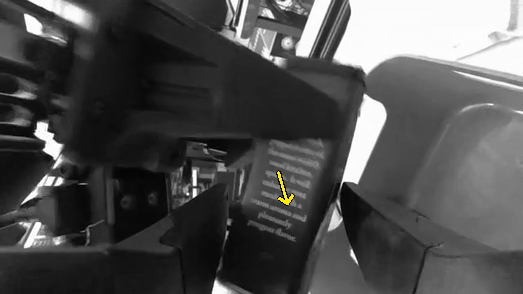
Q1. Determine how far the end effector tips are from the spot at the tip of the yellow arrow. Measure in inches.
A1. 1.0 inches in a straight line.

